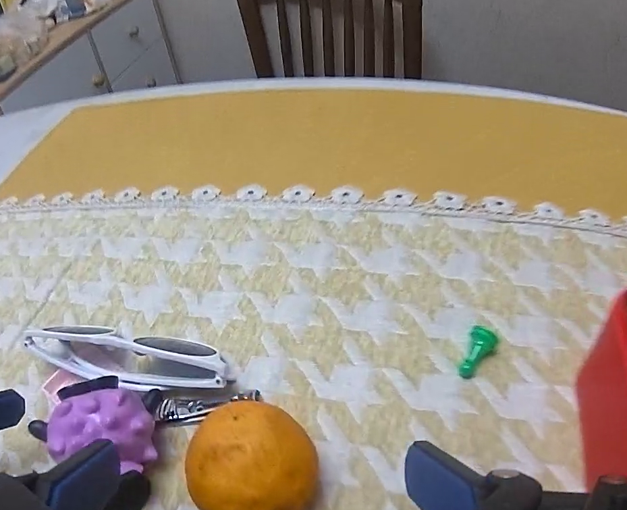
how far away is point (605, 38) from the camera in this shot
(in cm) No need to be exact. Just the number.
95
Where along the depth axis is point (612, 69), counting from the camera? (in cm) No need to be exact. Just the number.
100
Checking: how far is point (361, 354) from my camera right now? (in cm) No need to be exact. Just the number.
26
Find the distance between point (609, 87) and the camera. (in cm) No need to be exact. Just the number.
103
